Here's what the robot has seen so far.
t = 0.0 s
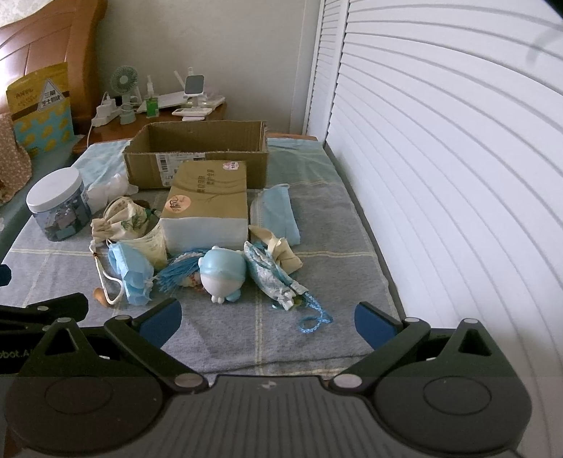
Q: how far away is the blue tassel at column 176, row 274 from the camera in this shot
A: 261 mm.
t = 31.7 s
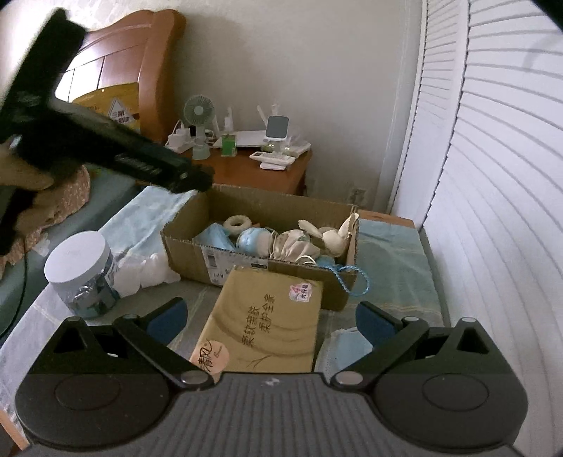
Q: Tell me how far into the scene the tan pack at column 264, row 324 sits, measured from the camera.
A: 212 mm.
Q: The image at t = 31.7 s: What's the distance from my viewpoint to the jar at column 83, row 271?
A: 238 mm.
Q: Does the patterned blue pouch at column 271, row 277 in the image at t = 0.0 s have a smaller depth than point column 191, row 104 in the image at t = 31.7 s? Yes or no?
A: Yes.
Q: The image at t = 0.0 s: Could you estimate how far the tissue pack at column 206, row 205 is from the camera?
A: 283 mm.
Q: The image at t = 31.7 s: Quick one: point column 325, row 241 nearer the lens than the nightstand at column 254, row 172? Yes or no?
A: Yes.
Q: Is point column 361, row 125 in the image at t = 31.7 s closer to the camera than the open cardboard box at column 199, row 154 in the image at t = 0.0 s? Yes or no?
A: No.
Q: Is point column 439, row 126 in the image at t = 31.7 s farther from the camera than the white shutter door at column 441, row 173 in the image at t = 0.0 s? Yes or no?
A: Yes.
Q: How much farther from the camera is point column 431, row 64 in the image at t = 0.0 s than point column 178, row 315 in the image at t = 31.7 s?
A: 111 mm.
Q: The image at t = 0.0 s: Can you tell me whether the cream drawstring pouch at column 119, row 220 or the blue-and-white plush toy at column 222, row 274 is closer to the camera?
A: The blue-and-white plush toy.
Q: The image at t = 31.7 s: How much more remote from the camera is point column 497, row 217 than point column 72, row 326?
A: 148 mm.
